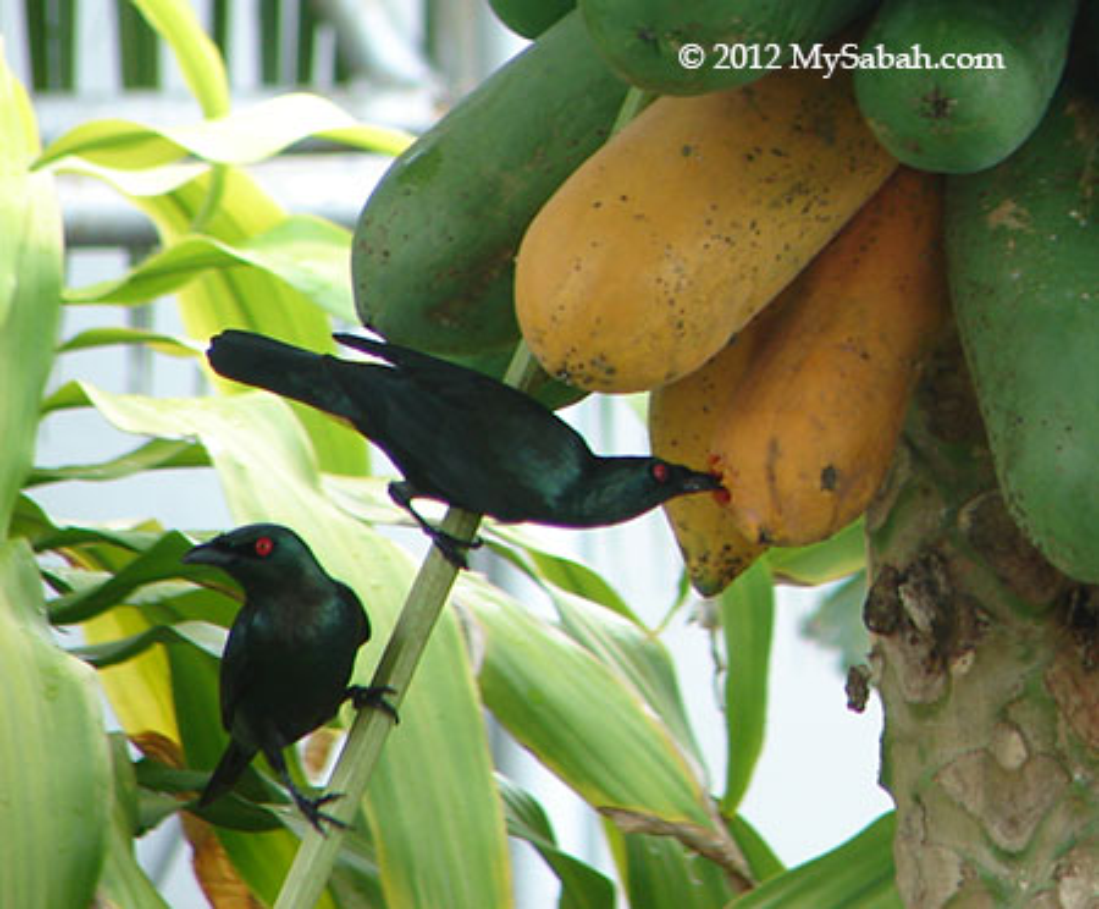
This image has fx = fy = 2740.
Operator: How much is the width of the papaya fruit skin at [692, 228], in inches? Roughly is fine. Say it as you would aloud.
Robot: Three inches.
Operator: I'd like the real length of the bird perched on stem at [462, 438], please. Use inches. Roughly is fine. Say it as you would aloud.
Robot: Eight inches.
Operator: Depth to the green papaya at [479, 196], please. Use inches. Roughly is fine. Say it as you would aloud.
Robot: Forty-six inches.
